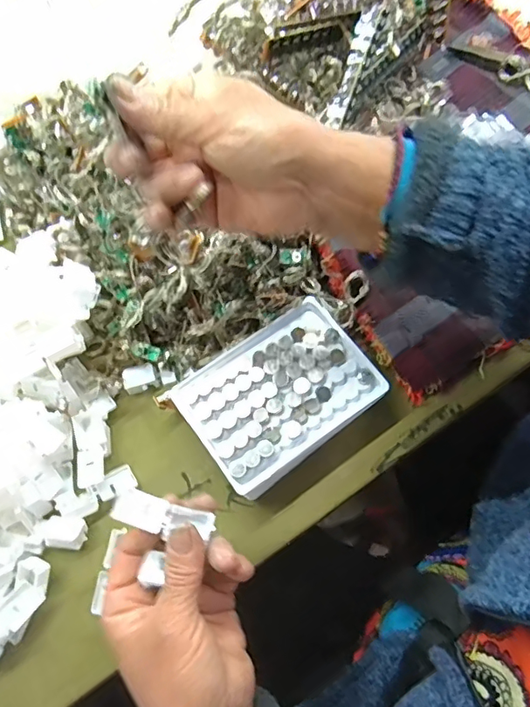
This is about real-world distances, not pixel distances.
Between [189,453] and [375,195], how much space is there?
225mm

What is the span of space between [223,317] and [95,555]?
19.5cm

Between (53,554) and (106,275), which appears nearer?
(53,554)

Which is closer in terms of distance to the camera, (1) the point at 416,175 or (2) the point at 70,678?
(1) the point at 416,175

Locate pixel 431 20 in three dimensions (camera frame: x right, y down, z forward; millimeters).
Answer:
(146, -289, 469)

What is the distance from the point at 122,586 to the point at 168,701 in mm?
66

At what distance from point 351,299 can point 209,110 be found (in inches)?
6.98

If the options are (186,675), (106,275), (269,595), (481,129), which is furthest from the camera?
(269,595)

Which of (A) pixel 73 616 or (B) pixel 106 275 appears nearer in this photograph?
(A) pixel 73 616

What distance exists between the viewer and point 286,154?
0.860 ft

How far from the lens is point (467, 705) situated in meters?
0.239

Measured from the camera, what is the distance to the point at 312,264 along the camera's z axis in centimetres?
40.9

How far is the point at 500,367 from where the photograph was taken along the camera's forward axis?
0.388 metres

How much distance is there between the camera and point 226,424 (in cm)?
35.5

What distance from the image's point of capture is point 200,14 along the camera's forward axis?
18.58 inches

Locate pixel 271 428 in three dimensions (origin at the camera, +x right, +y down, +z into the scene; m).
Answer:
(0.005, 0.053, 0.356)

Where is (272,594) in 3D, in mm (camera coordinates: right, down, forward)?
(8, 250, 509)

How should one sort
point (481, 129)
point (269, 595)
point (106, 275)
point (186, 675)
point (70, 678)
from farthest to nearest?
1. point (269, 595)
2. point (481, 129)
3. point (106, 275)
4. point (70, 678)
5. point (186, 675)

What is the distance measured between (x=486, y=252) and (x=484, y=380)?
0.482 feet

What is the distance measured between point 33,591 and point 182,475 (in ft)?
0.405

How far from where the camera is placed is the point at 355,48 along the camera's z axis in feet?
1.291

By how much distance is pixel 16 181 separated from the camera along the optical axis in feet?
1.505

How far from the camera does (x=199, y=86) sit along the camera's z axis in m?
0.286
